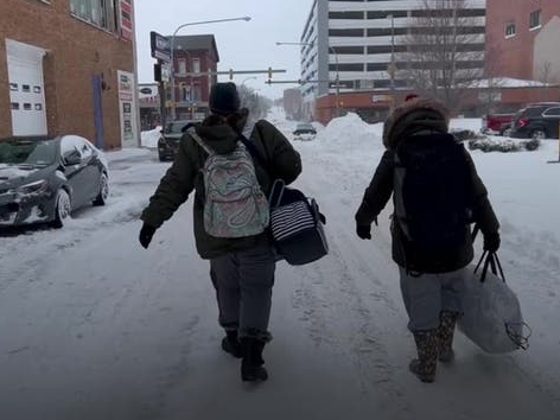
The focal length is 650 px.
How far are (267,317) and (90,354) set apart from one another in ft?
4.35

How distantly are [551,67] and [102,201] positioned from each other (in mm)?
60206

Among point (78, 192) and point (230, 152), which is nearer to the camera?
point (230, 152)

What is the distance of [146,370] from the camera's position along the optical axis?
4.11 metres

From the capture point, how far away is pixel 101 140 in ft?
94.4

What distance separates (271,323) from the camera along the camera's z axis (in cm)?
497

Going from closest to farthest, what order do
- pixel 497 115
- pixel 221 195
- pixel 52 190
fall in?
pixel 221 195 → pixel 52 190 → pixel 497 115

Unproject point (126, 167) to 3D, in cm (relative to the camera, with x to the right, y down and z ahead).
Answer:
(-499, -137, 2118)

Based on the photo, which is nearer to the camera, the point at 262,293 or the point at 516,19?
the point at 262,293

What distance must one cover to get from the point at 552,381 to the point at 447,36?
112 feet

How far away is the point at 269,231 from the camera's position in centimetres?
383

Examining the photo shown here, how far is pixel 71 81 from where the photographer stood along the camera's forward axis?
25248 millimetres

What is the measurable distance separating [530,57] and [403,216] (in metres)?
70.4

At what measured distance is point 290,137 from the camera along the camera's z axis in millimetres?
51010

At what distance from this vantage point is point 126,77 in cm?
3330

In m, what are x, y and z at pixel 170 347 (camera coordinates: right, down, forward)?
(-0.76, 0.95, 4.51)

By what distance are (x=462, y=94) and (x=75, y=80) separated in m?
22.2

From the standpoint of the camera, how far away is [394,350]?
4.36 m

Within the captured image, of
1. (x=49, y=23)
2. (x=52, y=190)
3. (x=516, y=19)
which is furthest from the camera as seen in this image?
(x=516, y=19)

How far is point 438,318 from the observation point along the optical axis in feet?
12.7

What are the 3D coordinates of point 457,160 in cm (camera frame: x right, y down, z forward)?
(101, -28, 368)

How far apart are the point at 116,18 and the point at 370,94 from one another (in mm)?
47698
